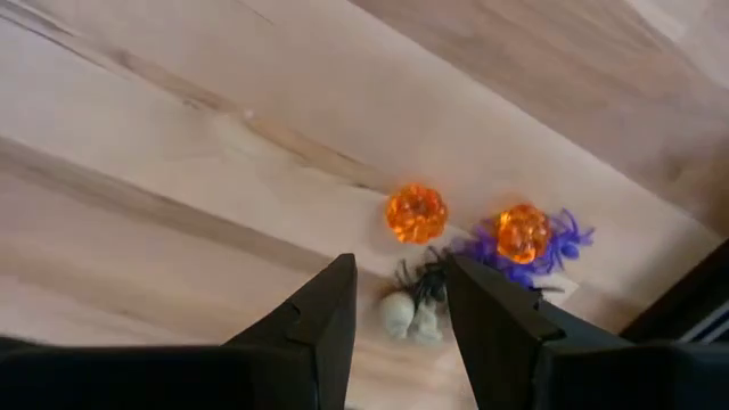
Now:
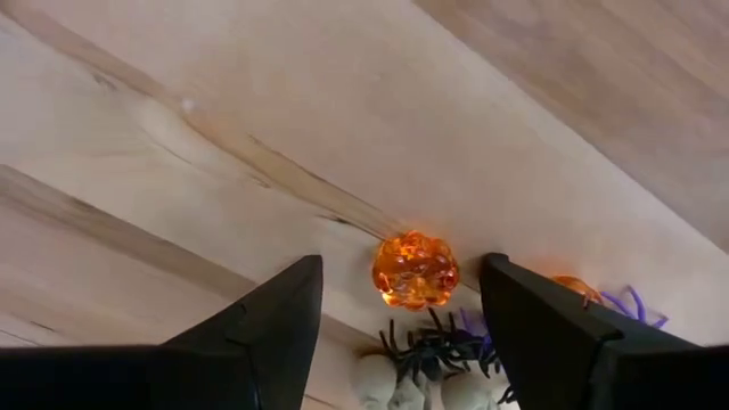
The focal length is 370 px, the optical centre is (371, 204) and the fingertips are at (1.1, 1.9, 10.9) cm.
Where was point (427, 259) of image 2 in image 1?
[424, 206]
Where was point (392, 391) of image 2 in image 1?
[411, 318]
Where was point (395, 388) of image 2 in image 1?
[413, 316]
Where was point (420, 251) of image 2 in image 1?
[418, 200]
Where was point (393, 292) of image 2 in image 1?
[403, 232]
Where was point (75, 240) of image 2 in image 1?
[159, 230]
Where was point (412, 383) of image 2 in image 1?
[426, 308]
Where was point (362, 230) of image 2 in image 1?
[376, 191]
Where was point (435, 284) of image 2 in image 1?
[432, 223]
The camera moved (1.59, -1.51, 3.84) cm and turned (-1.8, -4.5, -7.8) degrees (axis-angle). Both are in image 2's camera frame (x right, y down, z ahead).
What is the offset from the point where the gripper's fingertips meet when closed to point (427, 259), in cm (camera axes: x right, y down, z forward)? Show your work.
Same point in image 1: (424, 206)
Lens distortion: small
Without the rotation = (424, 206) rotated by (1.8, 4.5, 7.8) degrees = (454, 204)
Parallax in y = 204 - 259 = -55 px
Pixels from centre = 204 - 204 = 0 px
Depth = (focal length * move down - pixels from centre * move ahead) / parallax = (370 * (-1.51) - 0 * 3.84) / (-55) = (-558.7 - 0) / (-55) = -558.7 / (-55) = 10.2 cm
Right of the camera = (x - centre x) * depth / focal length = (427 - 371) * 10.2 / 370 = 1.5 cm
Down from the camera = (y - centre y) * depth / focal length = (259 - 204) * 10.2 / 370 = 1.5 cm
From the fingertips = (right, down, depth) - fingertips = (1.5, 1.5, 10.2) - (1.1, 1.9, 10.9) = (0.4, -0.4, -0.7) cm
If I closed now, would that point be between the fingertips? yes
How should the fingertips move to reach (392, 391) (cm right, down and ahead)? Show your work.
Same point in image 1: (411, 318)
Lens distortion: small
Without the rotation = (411, 318) rotated by (1.8, 4.5, 7.8) degrees = (425, 313)
Parallax in y = 313 - 391 = -78 px
Pixels from centre = 313 - 204 = 109 px
Depth = (focal length * move down - pixels from centre * move ahead) / parallax = (370 * (-1.51) - 109 * 3.84) / (-78) = (-558.7 - 418.56) / (-78) = -977.26 / (-78) = 12.5 cm
Right of the camera = (x - centre x) * depth / focal length = (392 - 371) * 12.5 / 370 = 0.7 cm
Down from the camera = (y - centre y) * depth / focal length = (391 - 204) * 12.5 / 370 = 6.3 cm
From the fingertips = (right, down, depth) - fingertips = (0.7, 6.3, 12.5) - (1.1, 1.9, 10.9) = (-0.4, 4.4, 1.6) cm
If I closed now, would that point be between the fingertips? no
